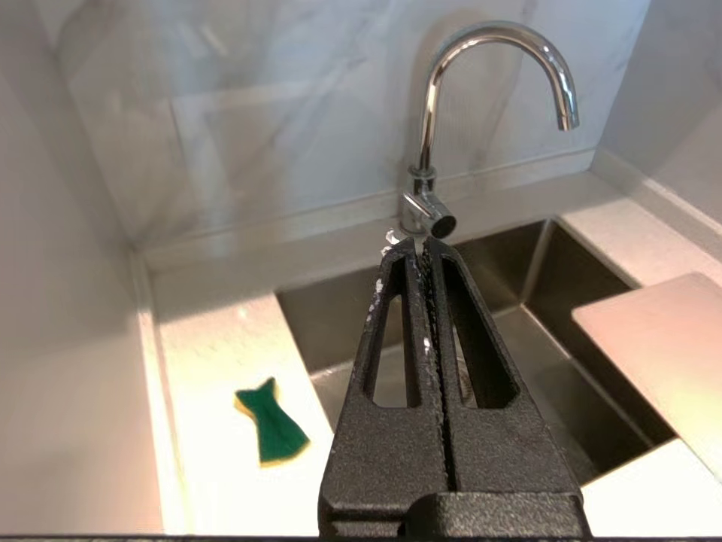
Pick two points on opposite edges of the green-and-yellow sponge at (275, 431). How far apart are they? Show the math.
Actual span ≈ 8.7 cm
Opposite edges: (258, 387), (287, 459)
Span in the image = sqrt((287 - 258)^2 + (459 - 387)^2) = 78 px
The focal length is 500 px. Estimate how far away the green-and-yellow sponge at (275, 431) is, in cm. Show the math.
Depth = focal length * actual span / span in the image = 500 * 8.7 / 78 = 55.8 cm
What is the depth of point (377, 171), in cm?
77.9
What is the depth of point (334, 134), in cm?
71.4
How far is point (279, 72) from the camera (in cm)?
63.7
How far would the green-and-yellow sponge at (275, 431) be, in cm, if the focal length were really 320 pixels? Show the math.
Depth = focal length * actual span / span in the image = 320 * 8.7 / 78 = 35.7 cm
